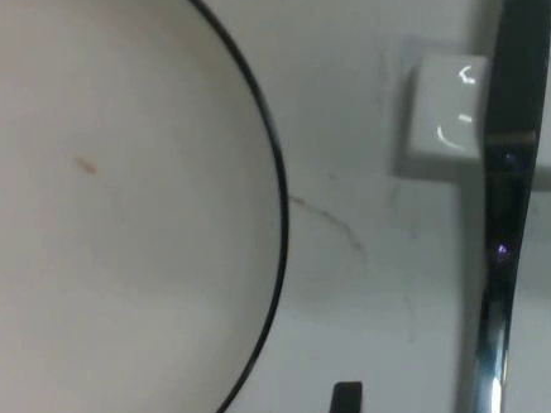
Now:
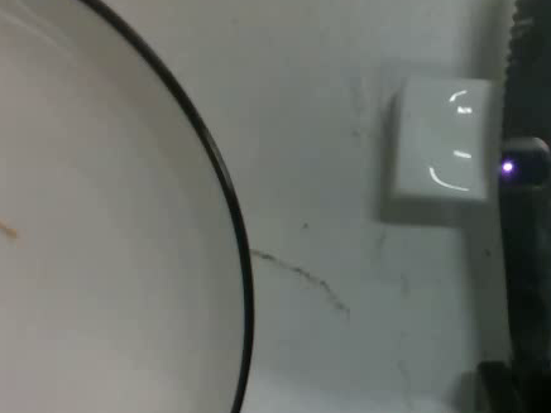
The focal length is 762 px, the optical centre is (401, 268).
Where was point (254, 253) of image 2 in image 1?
[288, 197]
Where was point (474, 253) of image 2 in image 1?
[473, 205]
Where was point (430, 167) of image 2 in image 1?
[439, 128]
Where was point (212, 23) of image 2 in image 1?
[262, 2]
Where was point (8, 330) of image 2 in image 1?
[81, 251]
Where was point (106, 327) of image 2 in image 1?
[163, 253]
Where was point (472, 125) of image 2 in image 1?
[474, 94]
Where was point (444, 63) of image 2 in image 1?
[455, 43]
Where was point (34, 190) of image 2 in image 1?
[108, 135]
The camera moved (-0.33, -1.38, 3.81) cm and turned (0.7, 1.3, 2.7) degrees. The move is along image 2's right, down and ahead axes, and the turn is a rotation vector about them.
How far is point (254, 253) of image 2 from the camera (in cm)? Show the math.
Match in image 1: (288, 197)
Lens distortion: small
Without the rotation = (288, 197) rotated by (-0.7, -1.3, -2.7) degrees = (267, 212)
Shift in y = 212 - 253 = -41 px
Pixels from centre = 212 - 268 = -56 px
Depth = (focal length · move down - pixels from centre · move ahead) / shift = (762 · (-1.38) - (-56) · 3.81) / (-41) = (-1051.56 - (-213.36)) / (-41) = -838.2 / (-41) = 20.4 cm
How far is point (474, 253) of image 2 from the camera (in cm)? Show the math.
Match in image 1: (473, 205)
Lens distortion: small
Without the rotation = (473, 205) rotated by (-0.7, -1.3, -2.7) degrees = (453, 212)
Shift in y = 212 - 253 = -41 px
Pixels from centre = 212 - 268 = -56 px
Depth = (focal length · move down - pixels from centre · move ahead) / shift = (762 · (-1.38) - (-56) · 3.81) / (-41) = (-1051.56 - (-213.36)) / (-41) = -838.2 / (-41) = 20.4 cm
